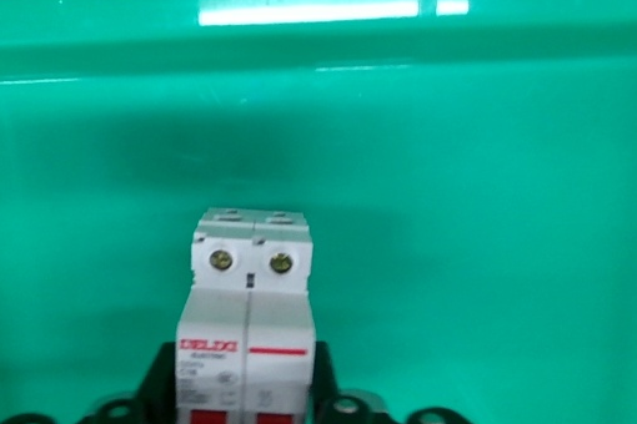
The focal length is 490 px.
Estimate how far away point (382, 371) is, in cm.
19.4
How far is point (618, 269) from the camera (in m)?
0.18
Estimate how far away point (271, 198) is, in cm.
17.8
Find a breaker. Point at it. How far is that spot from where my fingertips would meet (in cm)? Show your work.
Where the fingertips would meet: pixel (243, 367), depth ≈ 16.4 cm
Breaker: pixel (245, 338), depth ≈ 12.8 cm
Forward = object depth - fingertip depth = 12.8 - 16.4 = -3.6 cm
Right of the fingertips ≈ 0.3 cm
Down from the fingertips ≈ -2.1 cm
Straight-line distance = √(forward² + right² + down²) = √((-3.6)² + 0.3² + (-2.1)²) = 4.2 cm
